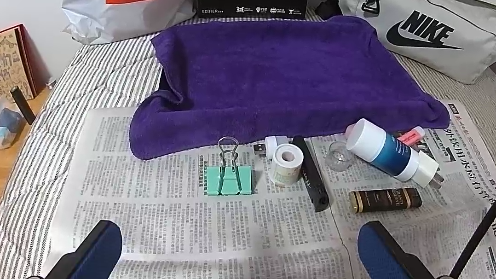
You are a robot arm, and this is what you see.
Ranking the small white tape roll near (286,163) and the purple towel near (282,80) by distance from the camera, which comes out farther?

The purple towel, by depth.

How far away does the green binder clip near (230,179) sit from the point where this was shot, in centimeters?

The green binder clip near (230,179) sits about 25.9 centimeters away.

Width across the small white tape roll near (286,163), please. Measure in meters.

I'd say 0.028 meters.

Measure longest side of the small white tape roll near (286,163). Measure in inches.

Somewhere around 1.6 inches.

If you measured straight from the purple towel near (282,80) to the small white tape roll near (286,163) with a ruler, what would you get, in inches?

Roughly 6.1 inches in a straight line.

